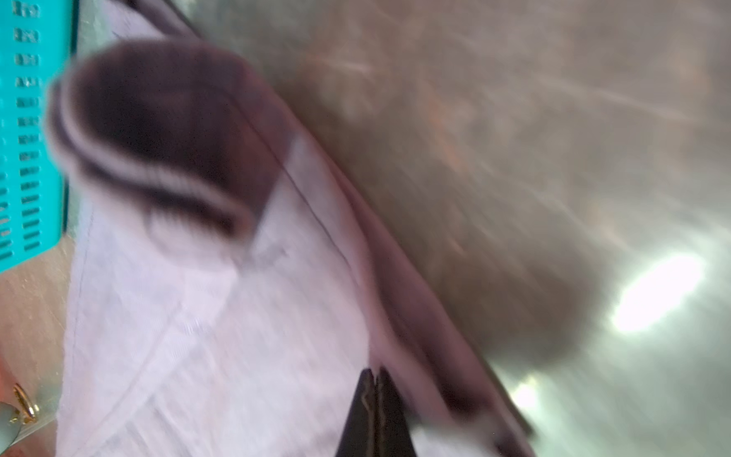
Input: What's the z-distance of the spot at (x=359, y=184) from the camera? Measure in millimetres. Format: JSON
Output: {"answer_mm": 91}
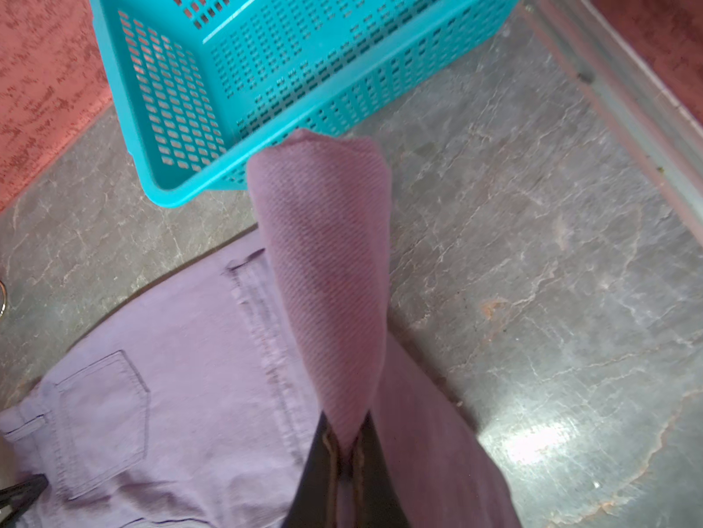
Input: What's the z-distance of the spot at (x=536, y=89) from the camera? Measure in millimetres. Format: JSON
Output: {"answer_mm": 252}
